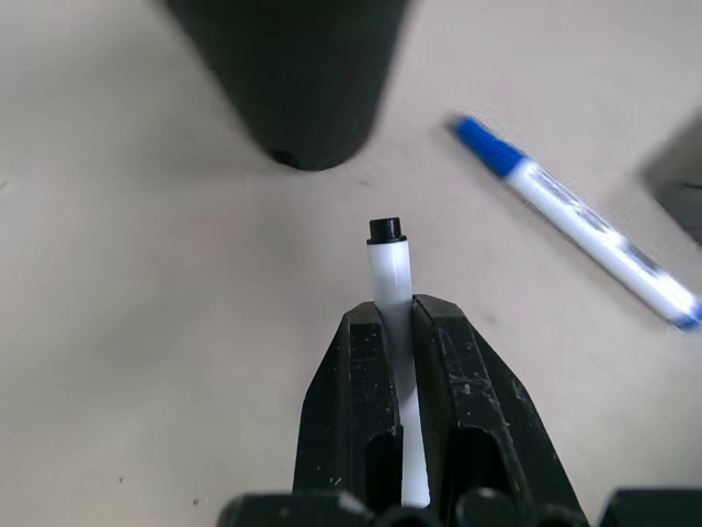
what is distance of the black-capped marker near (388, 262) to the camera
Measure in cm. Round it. 9
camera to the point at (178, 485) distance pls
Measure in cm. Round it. 14
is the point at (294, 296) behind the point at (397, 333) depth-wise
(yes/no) Yes
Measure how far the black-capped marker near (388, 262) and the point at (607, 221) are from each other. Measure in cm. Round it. 11
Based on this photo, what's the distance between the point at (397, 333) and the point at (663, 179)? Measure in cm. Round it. 14
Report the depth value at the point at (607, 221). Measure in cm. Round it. 16
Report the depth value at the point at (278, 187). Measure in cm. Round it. 15
